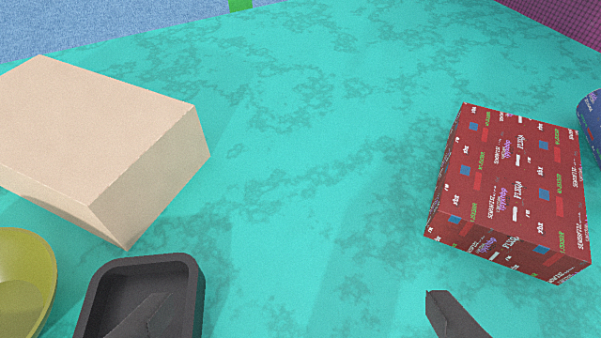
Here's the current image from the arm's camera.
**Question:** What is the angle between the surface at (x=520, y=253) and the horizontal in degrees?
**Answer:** 90 deg.

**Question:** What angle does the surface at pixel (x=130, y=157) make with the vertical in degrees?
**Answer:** 89 deg.

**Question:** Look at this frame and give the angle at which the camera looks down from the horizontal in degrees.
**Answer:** 50 deg.

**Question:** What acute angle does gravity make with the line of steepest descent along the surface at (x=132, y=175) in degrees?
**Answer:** 0 deg.

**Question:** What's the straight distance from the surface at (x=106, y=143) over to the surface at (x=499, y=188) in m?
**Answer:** 0.405 m.

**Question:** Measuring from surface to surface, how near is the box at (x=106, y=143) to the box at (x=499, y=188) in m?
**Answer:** 0.282 m.

